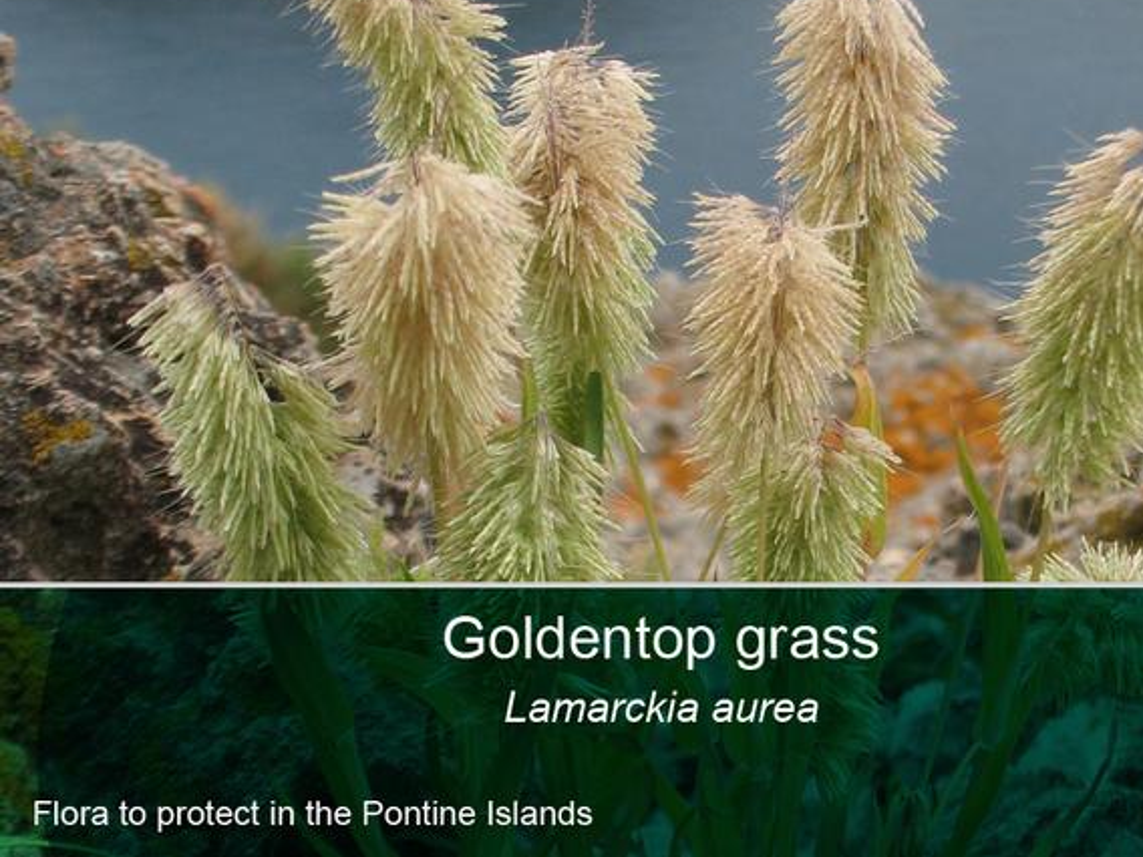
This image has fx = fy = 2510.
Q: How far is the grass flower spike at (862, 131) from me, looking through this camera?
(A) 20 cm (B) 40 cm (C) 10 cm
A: (B)
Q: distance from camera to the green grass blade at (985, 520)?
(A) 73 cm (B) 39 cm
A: (B)
